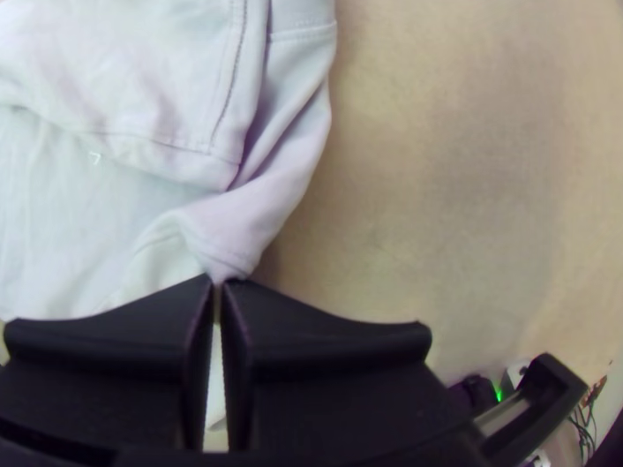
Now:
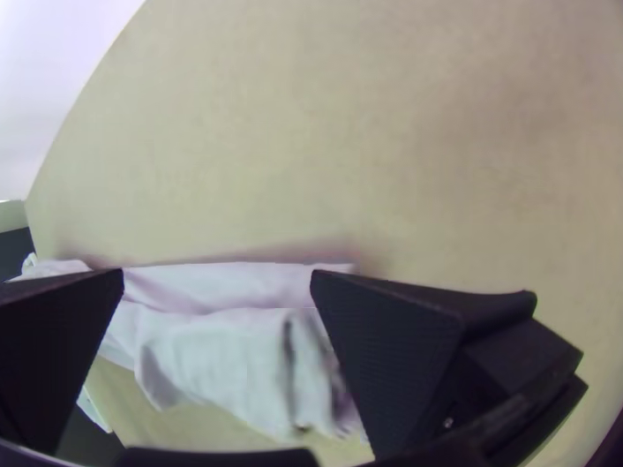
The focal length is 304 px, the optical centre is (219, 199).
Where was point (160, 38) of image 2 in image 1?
out of view
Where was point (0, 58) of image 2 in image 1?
out of view
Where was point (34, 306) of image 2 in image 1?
on the gripper
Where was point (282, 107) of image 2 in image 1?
out of view
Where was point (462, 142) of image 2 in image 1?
out of view
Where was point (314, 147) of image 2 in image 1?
out of view
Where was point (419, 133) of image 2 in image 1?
out of view
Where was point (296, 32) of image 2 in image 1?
out of view
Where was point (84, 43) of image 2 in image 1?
out of view
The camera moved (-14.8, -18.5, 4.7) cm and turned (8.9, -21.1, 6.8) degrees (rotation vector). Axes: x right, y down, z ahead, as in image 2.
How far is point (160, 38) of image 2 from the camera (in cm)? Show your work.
Same point in image 1: out of view, so can't triangulate
Estimated depth ≈ 25.3 cm
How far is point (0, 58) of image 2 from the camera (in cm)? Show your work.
Same point in image 1: out of view, so can't triangulate
Estimated depth ≈ 35.2 cm
